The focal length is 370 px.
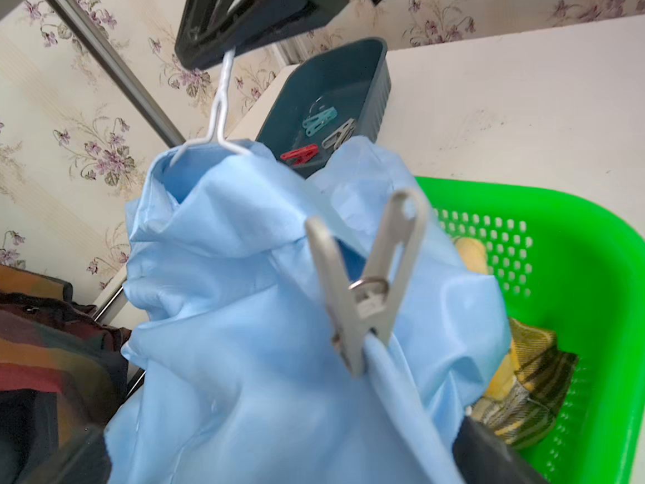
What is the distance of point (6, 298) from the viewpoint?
13.59 inches

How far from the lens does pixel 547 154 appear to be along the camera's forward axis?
1.277ft

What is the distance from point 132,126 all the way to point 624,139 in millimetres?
652

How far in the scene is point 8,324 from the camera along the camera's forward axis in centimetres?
25.8

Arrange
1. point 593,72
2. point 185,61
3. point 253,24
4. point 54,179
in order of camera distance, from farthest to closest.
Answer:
point 54,179 → point 593,72 → point 185,61 → point 253,24

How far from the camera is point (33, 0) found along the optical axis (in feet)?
1.573

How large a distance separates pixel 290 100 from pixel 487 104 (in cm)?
27.8

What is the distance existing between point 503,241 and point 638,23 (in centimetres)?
34.8

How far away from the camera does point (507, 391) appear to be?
25.2 centimetres

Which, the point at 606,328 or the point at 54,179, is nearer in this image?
the point at 606,328

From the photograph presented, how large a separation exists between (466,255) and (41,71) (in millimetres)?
609

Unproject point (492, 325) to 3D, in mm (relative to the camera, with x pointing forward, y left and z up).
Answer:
(214, -90, -42)

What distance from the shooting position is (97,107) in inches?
22.17

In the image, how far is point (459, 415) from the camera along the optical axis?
0.637 ft

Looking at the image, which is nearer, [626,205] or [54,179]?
[626,205]

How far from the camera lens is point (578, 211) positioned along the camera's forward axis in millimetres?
236

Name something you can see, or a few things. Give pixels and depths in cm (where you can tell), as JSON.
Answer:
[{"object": "grey clothespin", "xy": [339, 132]}, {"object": "white hanger", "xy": [224, 92]}, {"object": "yellow plaid shirt", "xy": [524, 380], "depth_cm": 26.1}, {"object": "dark blue bin", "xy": [333, 69], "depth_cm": 59.3}, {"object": "grey-white clothespin", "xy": [367, 289]}, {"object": "red clothespin", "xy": [300, 153]}]

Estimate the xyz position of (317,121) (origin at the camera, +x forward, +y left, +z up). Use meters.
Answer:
(0.579, 0.010, 0.176)
